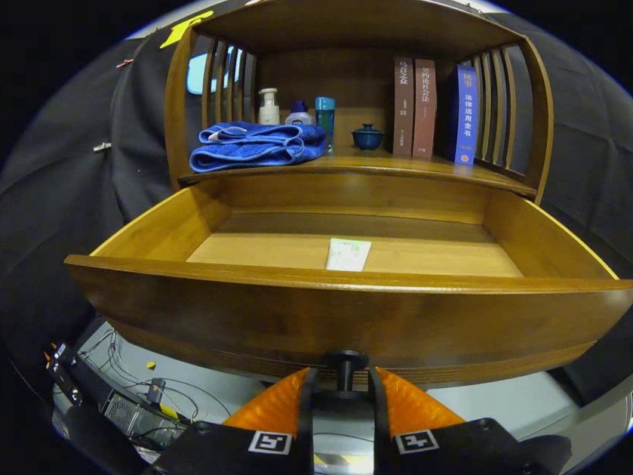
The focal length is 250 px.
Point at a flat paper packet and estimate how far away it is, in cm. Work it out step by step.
Pixel: (348, 254)
Edges: (328, 253), (367, 257)
Span in the image = √((367 - 328)² + (257 - 253)²) = 39 px
Physical span ≈ 4.9 cm
Distance = focal length · physical span / span in the image = 250 · 4.9 / 39 = 31.4 cm
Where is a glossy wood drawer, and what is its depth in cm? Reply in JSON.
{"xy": [354, 313], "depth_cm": 12.1}
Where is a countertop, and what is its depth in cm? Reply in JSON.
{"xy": [385, 167], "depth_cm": 27.4}
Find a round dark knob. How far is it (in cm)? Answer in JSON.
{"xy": [345, 361], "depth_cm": 13.8}
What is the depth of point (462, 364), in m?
0.146
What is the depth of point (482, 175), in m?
0.298
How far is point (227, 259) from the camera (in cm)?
31.2
